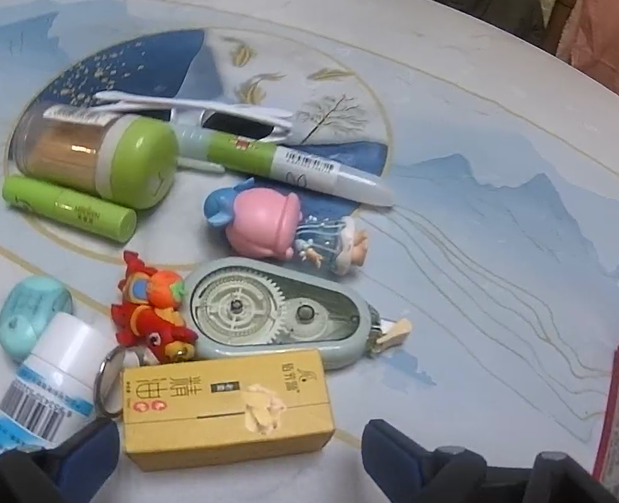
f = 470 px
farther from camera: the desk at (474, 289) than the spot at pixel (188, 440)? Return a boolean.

true

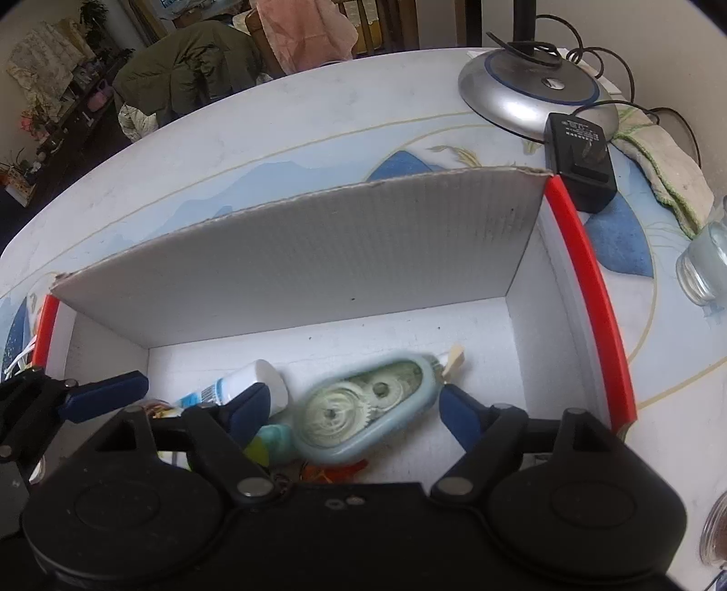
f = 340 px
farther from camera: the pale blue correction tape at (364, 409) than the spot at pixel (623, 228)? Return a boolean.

false

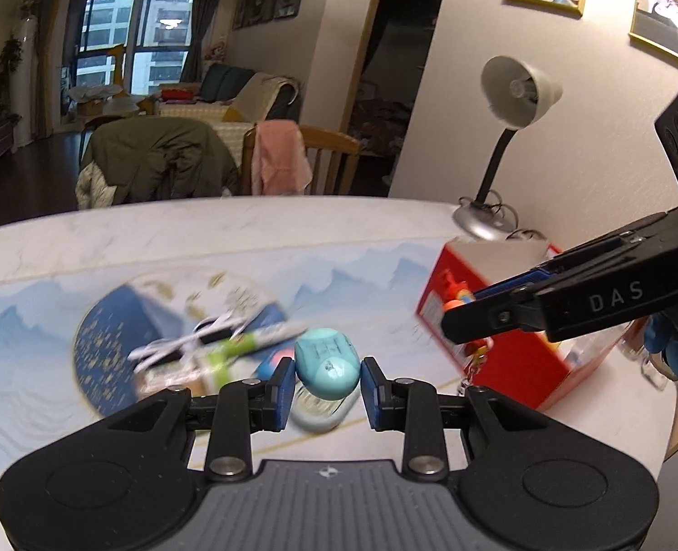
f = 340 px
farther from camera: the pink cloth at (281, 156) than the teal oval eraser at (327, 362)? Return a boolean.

true

